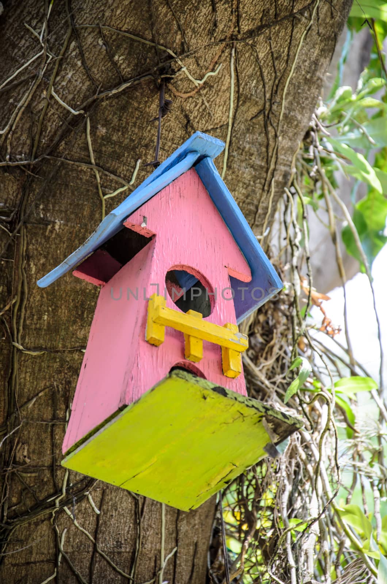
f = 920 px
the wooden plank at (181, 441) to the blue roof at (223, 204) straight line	16.4 centimeters
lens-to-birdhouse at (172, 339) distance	51.4 centimeters
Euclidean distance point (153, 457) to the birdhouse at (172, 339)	6.7 centimeters
